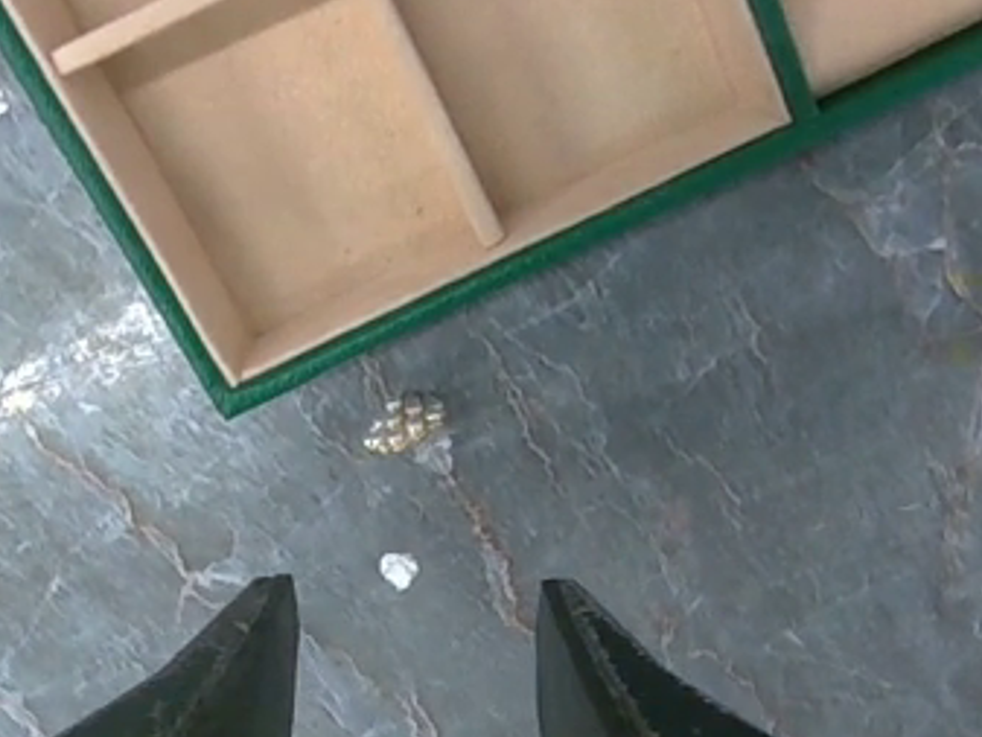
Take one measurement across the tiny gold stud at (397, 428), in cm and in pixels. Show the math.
True span ≈ 1.5 cm
Edges: (363, 448), (442, 404)
Span in pixels = √((442 − 363)² + (448 − 404)²) = 90 px
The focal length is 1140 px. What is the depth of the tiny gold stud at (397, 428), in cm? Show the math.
Depth = focal length × true span ÷ span in pixels = 1140 × 1.5 ÷ 90 = 19.0 cm
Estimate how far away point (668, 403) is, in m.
0.186
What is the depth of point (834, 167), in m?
0.170
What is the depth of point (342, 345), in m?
0.157
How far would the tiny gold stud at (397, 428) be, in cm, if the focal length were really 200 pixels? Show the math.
Depth = focal length × true span ÷ span in pixels = 200 × 1.5 ÷ 90 = 3.3 cm
